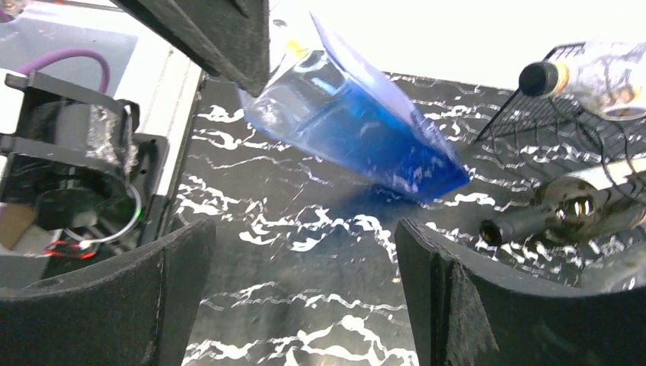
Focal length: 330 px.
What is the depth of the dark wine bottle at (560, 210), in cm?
35.0
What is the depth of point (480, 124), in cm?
47.0
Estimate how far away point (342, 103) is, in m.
0.18
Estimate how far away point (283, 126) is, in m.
0.18
